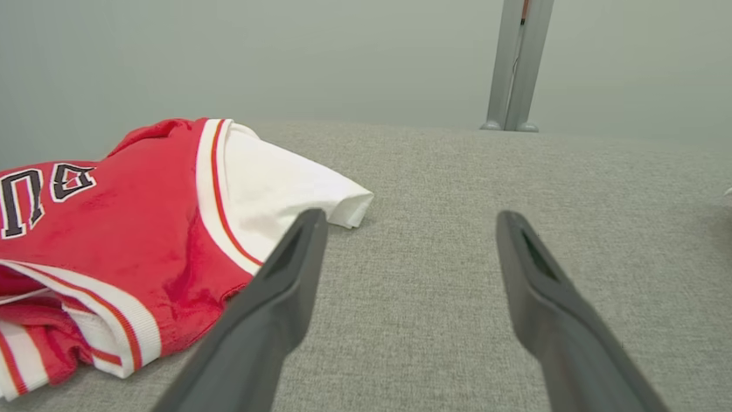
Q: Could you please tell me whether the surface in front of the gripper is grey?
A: Yes, the surface is grey.
Q: Is pixel x=317, y=127 further back in the scene than pixel x=692, y=333?
A: yes
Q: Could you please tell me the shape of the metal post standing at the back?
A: It is long, straight and narrow.
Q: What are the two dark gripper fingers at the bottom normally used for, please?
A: Grasping and holding objects.
